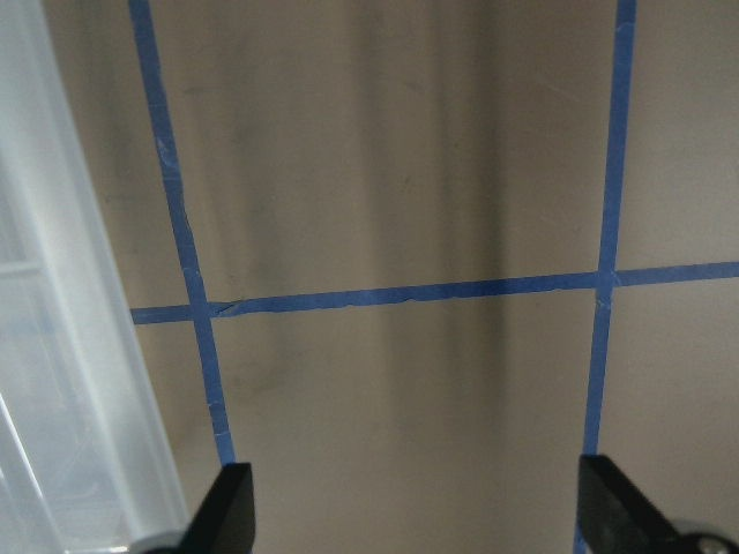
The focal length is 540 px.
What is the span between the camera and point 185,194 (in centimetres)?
29.0

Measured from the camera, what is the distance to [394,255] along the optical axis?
30.8 centimetres

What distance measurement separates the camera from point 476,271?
0.314 m

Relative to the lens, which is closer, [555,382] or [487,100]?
[487,100]

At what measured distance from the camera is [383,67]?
0.273 metres

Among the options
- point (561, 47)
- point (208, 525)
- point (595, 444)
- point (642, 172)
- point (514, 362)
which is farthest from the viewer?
point (595, 444)

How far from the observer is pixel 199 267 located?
0.305m

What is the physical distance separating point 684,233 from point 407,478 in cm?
23.2

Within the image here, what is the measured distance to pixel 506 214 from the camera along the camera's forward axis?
0.303 m

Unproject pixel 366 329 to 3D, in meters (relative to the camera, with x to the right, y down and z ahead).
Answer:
(-0.003, 0.032, 0.323)

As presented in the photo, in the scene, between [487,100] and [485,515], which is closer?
[487,100]

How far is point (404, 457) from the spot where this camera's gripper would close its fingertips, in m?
0.207

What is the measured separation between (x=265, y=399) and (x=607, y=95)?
0.264 metres

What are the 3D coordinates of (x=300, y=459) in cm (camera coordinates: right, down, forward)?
(-4.7, 12.1, 35.4)

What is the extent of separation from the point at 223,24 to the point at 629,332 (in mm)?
290

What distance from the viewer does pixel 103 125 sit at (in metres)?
0.276

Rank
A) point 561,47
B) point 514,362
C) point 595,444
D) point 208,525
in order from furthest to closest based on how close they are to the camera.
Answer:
point 595,444 → point 514,362 → point 561,47 → point 208,525

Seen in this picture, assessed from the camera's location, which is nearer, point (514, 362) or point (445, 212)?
point (445, 212)

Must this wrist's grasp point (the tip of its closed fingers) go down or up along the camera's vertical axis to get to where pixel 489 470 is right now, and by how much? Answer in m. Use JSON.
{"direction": "down", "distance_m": 0.073}

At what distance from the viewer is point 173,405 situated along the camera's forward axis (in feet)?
1.099

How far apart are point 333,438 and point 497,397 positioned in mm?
109

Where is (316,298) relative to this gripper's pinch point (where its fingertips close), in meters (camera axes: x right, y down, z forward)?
(-0.044, -0.045, 0.155)

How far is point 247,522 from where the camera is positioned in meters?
0.139

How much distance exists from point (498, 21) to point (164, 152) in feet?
0.603

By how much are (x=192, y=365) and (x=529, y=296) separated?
0.207 meters

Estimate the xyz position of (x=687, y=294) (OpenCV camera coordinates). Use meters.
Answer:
(0.191, 0.011, 0.325)

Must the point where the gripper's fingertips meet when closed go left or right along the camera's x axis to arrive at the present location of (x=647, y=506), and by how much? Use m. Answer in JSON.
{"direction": "right", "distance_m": 0.048}
